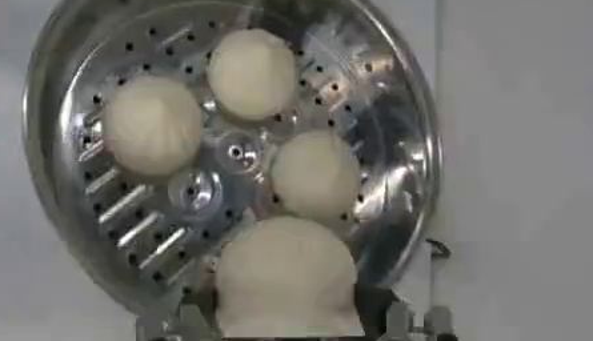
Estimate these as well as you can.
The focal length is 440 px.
Depth to the point at x=39, y=47, please.

about 26.0 centimetres

depth of the point at x=56, y=321

about 40.4 centimetres

Which has more distance from the camera: the point at x=479, y=123 or the point at x=196, y=189?

the point at x=479, y=123

What's the straight distance from the point at x=39, y=47 over to the point at x=167, y=205?

about 13.7 centimetres

From the camera's point of view, which is nearer: the point at x=167, y=205 or the point at x=65, y=225?

the point at x=65, y=225

